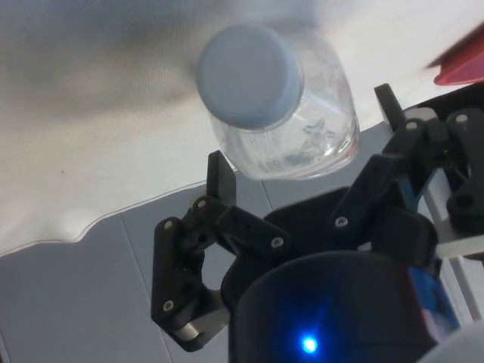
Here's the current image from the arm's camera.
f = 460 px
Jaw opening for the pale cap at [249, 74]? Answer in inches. Just about 1.2 inches.
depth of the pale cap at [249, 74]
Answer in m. 0.142 metres, roughly.
